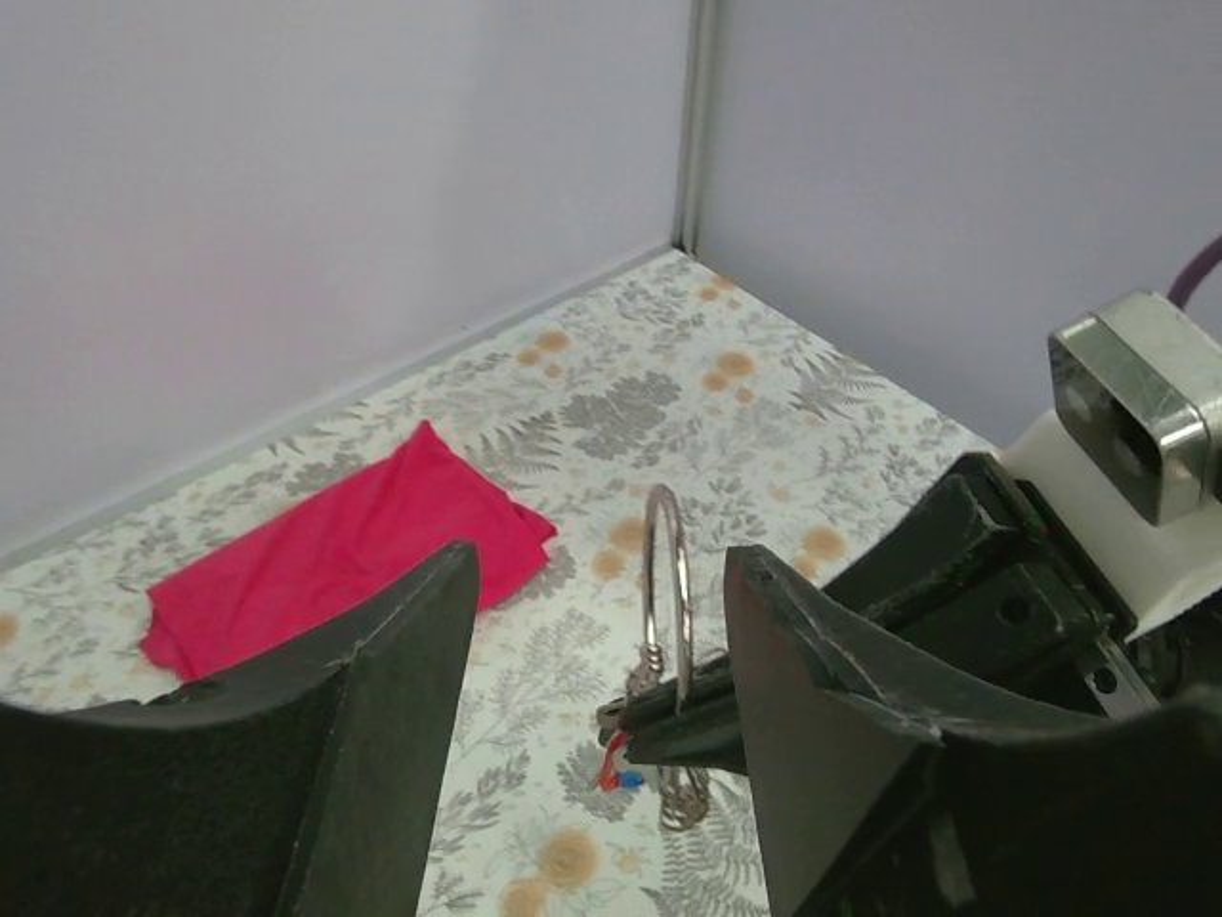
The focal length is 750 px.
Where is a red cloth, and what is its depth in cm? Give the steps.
Pixel: (346, 543)
Opposite edges: (185, 679), (499, 489)
Span in the image = √((499 − 185)² + (679 − 489)²) = 367 px
Physical span ≈ 30.5 cm
Depth = focal length × physical span ÷ span in the image = 750 × 30.5 ÷ 367 = 62.3 cm
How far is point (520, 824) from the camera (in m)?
0.534
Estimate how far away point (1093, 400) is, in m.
0.167
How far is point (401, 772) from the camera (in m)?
0.098
